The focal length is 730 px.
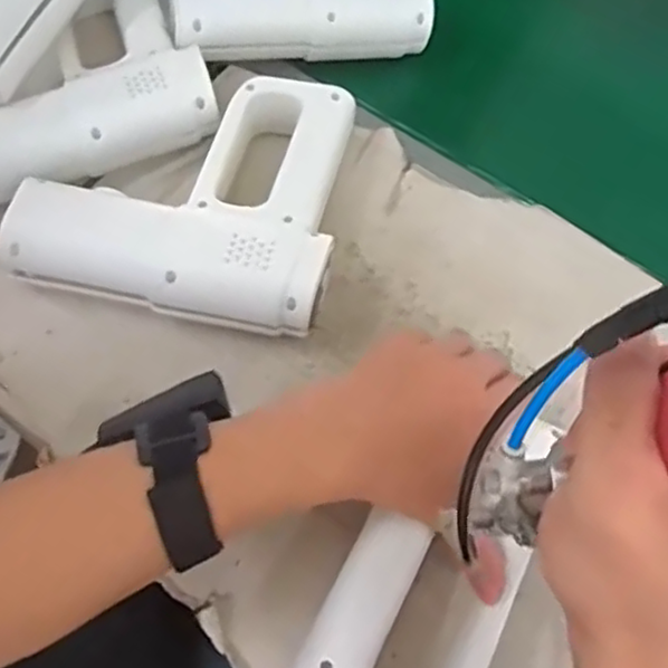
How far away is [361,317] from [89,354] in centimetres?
18.8

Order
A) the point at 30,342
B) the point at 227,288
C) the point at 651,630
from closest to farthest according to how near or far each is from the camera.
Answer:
the point at 651,630, the point at 227,288, the point at 30,342

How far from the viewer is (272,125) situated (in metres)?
0.552

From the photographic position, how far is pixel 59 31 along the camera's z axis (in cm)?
49.6

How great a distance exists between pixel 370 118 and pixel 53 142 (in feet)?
0.780

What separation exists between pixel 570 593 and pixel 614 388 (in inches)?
2.64

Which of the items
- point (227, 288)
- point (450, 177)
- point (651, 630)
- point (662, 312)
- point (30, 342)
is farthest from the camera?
point (450, 177)

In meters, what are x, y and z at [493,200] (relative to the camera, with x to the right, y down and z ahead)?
(0.117, -0.101, 0.539)

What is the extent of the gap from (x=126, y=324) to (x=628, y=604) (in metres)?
0.363

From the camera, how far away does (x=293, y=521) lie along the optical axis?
0.467 metres

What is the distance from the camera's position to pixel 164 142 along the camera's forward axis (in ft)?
1.696

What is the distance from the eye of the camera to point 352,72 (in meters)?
0.609

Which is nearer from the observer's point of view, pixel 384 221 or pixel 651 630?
pixel 651 630

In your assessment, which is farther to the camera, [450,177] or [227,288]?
[450,177]

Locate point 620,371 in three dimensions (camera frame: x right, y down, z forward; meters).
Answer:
(0.086, 0.010, 0.227)

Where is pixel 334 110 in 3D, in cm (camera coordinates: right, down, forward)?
(0.0, -15.9, 50.1)

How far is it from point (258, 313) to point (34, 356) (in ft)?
0.542

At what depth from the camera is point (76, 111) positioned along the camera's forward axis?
1.610 feet

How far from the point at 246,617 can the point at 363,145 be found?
33.1 centimetres

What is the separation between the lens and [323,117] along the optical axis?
49.7 centimetres

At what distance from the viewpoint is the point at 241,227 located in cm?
46.4

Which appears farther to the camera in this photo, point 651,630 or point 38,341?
point 38,341

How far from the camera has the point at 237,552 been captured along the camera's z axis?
459 mm
